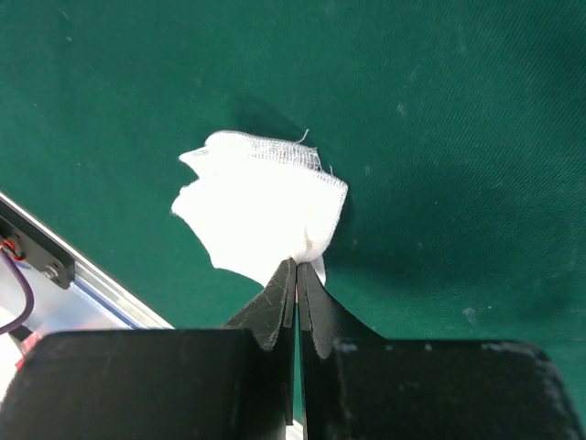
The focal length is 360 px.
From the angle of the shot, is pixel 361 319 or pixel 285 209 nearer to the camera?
pixel 285 209

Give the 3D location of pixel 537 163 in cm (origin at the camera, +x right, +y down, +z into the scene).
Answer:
(5.9, -1.5, 8.9)

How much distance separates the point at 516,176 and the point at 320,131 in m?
0.056

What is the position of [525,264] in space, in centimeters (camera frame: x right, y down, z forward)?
(6.8, 1.2, 10.8)

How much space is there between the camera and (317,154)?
11.7 cm

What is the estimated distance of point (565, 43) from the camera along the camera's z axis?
7.2 cm

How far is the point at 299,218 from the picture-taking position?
0.436ft

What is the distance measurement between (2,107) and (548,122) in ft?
0.819

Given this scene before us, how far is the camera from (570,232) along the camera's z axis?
0.314 feet

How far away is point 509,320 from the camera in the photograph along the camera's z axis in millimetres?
125

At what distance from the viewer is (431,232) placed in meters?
0.117

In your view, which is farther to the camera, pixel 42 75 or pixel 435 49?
pixel 42 75

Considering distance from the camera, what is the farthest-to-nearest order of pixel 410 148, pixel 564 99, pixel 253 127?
pixel 253 127 → pixel 410 148 → pixel 564 99

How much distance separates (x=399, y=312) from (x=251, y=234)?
0.070m

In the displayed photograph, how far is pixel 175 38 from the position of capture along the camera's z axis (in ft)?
0.375

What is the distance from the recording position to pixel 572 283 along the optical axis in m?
0.105

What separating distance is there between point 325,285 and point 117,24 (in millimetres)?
127
